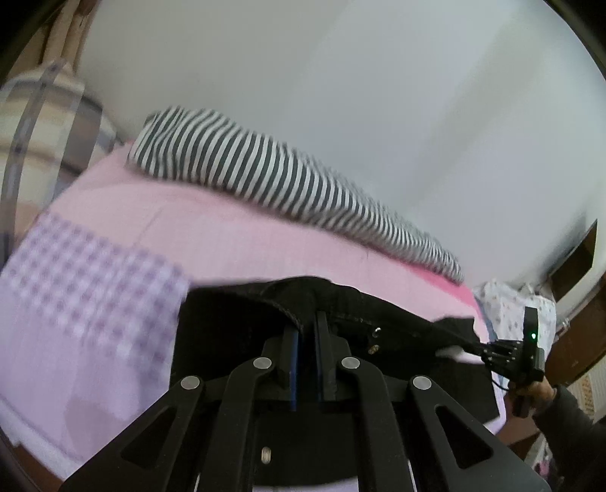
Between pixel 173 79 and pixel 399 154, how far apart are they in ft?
2.00

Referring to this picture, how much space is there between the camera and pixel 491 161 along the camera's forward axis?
1.723 ft

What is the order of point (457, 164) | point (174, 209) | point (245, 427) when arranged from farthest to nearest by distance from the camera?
point (457, 164) > point (174, 209) > point (245, 427)

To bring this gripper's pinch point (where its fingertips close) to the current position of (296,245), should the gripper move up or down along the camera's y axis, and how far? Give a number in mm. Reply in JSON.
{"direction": "up", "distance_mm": 55}

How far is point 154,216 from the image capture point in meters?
0.28

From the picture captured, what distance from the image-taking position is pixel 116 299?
18.5 centimetres

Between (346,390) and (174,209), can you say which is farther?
(174,209)

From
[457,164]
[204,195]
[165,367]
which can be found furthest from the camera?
[457,164]

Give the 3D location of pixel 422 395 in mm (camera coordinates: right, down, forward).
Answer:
(37, 43, 56)

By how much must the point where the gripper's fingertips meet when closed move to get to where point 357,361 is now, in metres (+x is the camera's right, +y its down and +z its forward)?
(0.020, 0.003, -0.054)

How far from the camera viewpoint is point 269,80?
411 millimetres

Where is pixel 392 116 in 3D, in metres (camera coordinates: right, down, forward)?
(0.219, -0.344, 0.471)

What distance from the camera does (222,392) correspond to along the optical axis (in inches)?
2.52

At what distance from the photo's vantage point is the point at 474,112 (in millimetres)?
426

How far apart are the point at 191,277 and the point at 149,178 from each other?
0.679ft

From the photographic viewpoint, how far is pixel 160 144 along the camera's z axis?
0.30 meters

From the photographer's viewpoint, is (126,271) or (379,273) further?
(379,273)

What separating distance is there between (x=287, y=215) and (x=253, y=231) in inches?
3.66

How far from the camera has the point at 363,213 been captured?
1.507 ft

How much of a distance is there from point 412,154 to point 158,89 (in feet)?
2.24

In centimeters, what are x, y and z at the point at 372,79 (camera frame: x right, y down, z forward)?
(16.0, -40.9, 40.7)

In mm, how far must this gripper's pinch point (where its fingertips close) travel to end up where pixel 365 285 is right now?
331

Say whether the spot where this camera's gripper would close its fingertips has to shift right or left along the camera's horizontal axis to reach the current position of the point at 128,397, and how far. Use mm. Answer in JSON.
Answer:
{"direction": "left", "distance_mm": 156}

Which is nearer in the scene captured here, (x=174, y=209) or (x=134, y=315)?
(x=134, y=315)

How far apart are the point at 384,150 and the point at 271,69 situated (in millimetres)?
344

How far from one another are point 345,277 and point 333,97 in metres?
0.40

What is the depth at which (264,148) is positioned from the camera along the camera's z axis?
0.38 m
